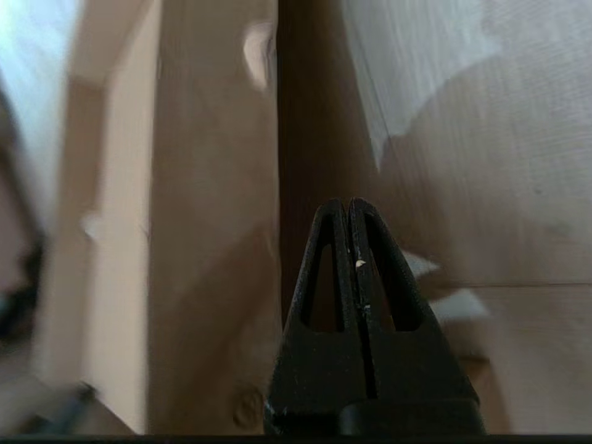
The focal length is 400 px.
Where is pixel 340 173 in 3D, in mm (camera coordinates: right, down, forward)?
(26, -29, 234)

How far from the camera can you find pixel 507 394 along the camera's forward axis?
19.8cm

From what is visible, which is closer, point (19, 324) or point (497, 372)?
point (497, 372)

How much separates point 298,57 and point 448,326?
0.175 m

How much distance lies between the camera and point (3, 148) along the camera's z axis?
0.900 metres

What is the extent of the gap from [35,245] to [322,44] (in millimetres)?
1030

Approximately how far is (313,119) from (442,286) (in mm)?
121

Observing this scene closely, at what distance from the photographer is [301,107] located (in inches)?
9.55

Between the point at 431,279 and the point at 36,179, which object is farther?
the point at 36,179

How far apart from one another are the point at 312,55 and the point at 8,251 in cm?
121.8

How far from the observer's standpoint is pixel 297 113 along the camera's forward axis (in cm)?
24.6

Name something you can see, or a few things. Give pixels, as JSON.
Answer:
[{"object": "cardboard wall", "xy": [208, 216]}]

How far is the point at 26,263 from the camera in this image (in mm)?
1065

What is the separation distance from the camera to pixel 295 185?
26.6 cm

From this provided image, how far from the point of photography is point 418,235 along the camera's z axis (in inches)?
8.19

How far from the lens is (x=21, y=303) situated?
1040 mm

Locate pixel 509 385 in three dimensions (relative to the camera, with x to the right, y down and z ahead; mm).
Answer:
(109, 83, 196)
